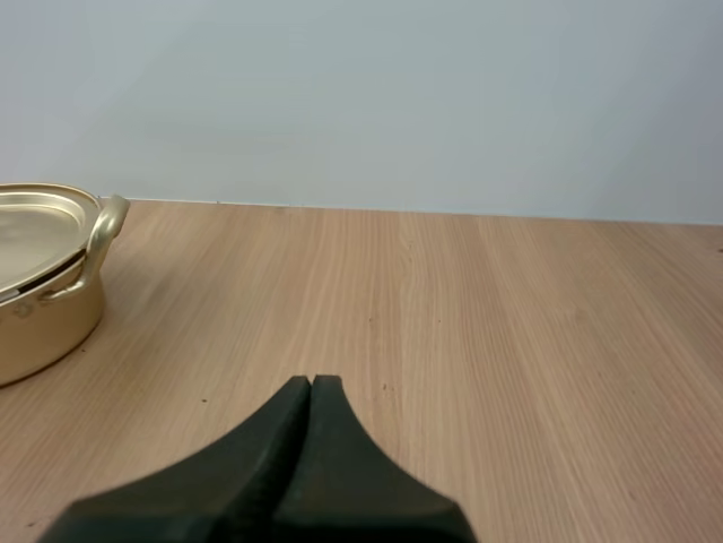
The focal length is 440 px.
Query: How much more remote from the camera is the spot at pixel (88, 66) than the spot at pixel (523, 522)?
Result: The spot at pixel (88, 66) sits 19.9 cm further back.
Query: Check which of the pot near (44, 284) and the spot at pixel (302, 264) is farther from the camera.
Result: The spot at pixel (302, 264) lies farther out.
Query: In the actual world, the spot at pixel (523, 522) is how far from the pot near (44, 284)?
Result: I'd say 29.1 cm.
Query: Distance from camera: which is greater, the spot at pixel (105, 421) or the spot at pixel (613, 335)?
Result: I think the spot at pixel (613, 335).
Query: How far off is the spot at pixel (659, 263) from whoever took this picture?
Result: Close to 40.8 cm.
